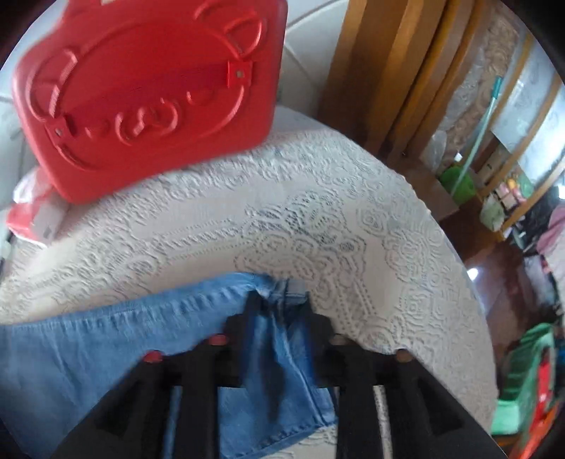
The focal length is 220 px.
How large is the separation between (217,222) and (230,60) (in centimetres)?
16.1

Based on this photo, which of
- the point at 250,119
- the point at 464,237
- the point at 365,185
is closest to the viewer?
the point at 250,119

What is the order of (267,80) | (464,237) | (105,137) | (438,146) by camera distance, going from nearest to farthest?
(105,137) < (267,80) < (438,146) < (464,237)

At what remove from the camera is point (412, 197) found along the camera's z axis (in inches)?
11.09

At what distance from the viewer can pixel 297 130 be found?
31.7cm

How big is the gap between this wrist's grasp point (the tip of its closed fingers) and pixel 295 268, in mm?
74

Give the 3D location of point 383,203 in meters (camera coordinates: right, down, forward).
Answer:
(0.139, -0.049, 0.261)

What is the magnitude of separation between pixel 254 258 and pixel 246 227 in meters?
0.035

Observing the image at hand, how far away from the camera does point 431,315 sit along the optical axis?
190 millimetres

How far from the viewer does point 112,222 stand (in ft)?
0.636

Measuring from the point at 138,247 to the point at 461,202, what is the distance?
1183 millimetres

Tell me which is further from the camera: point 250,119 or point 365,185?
point 365,185

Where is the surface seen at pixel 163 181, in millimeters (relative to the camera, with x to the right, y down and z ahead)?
(-140, -72, 231)

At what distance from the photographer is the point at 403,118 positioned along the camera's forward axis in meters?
0.488

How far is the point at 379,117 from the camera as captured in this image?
18.72 inches

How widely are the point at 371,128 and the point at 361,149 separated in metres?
0.273

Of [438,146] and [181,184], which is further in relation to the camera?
[438,146]

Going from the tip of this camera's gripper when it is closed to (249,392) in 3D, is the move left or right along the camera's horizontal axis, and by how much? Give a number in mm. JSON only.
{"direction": "left", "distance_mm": 23}

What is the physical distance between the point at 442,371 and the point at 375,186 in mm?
256

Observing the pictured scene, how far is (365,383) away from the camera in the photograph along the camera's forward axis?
0.054m

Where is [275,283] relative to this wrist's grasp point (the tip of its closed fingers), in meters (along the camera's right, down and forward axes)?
(-0.004, 0.000, 0.055)

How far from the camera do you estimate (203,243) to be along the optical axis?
7.86 inches

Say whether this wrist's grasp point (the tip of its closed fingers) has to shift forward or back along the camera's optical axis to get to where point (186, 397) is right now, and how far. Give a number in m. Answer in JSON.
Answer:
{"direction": "back", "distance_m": 0.081}

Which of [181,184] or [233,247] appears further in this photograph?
[181,184]

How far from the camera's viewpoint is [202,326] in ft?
0.512

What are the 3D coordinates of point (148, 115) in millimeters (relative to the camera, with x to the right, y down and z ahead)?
(-118, -114, 148)

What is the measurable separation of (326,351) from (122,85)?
0.229 metres
